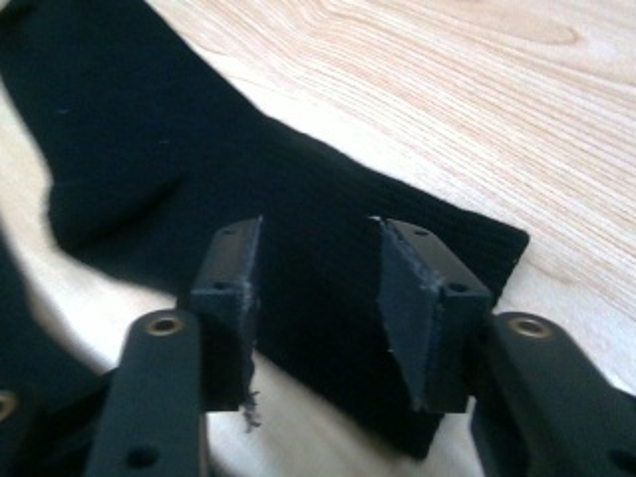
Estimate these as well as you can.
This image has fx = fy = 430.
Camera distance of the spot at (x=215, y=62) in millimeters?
182 millimeters.
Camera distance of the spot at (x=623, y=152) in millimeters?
155 millimeters.
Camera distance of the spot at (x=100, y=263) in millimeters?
136 millimeters.
